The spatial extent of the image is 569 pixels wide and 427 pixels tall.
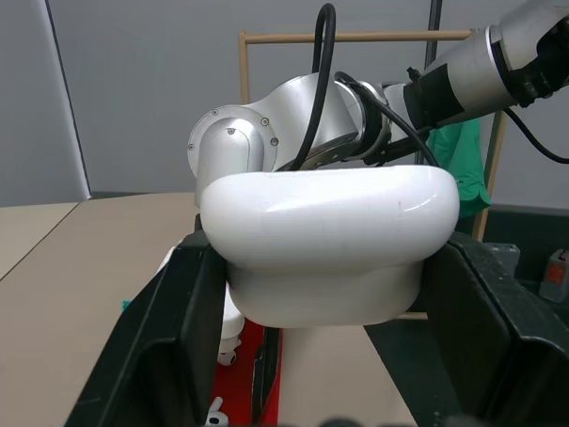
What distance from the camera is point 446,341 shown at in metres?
0.074

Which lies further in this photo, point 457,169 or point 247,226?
point 457,169

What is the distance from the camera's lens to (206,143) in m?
0.244

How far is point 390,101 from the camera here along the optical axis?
0.320 metres

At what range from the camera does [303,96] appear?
0.809 feet

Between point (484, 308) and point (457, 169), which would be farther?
point (457, 169)

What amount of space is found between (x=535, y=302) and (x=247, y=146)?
7.91 inches

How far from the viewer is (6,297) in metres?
0.392

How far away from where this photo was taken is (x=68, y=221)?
1.910 feet

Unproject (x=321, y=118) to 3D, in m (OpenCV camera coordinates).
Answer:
(0.025, -0.065, 0.253)

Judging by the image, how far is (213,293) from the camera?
3.15 inches

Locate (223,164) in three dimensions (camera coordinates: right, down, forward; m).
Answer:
(-0.039, -0.032, 0.238)

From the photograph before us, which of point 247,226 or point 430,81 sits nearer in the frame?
point 247,226

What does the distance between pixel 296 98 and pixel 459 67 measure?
0.479ft

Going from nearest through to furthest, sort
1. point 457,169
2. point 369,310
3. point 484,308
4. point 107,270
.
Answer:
1. point 484,308
2. point 369,310
3. point 107,270
4. point 457,169

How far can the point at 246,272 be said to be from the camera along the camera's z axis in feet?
0.286

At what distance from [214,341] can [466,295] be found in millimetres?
52

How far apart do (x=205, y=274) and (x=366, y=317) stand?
4.2cm

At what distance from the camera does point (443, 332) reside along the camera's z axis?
7.6 cm

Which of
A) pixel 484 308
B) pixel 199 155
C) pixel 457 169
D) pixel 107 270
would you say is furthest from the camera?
pixel 457 169

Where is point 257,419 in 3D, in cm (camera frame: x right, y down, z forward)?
(-1.8, 13.9, 24.6)

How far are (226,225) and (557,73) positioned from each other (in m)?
0.296

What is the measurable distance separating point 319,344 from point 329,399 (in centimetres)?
5.7
